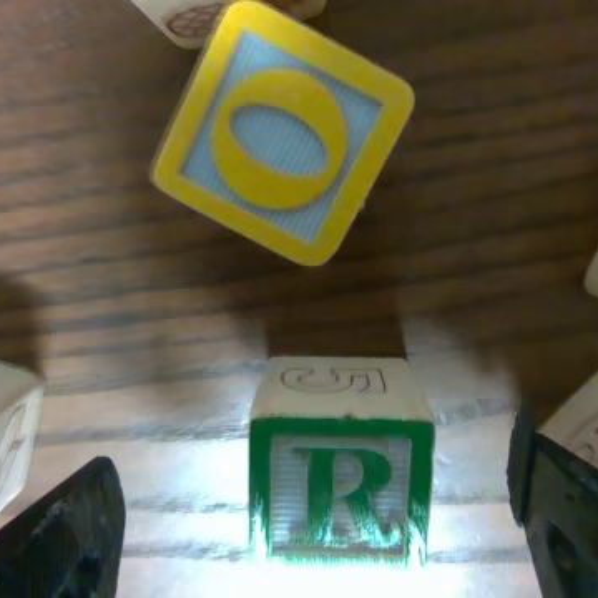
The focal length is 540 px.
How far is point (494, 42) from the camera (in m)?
0.10
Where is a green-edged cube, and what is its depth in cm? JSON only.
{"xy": [344, 422], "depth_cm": 8.5}
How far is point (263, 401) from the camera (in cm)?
9.1
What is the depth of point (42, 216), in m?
0.11
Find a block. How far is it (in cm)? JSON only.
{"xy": [293, 113], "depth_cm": 7.6}
